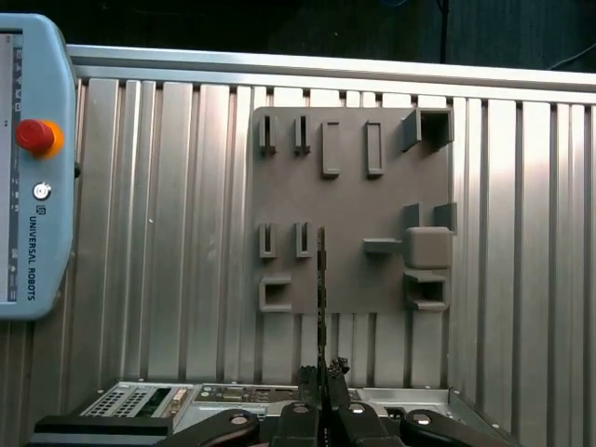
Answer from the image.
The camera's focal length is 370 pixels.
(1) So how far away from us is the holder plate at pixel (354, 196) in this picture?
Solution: 38.7 cm
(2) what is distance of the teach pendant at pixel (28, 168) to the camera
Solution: 34.5 cm
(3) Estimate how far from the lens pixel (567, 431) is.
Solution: 39.4 cm
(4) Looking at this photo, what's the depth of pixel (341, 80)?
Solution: 39.8 cm
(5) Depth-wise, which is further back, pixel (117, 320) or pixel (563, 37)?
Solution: pixel (563, 37)
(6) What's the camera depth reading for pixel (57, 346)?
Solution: 37.7 cm
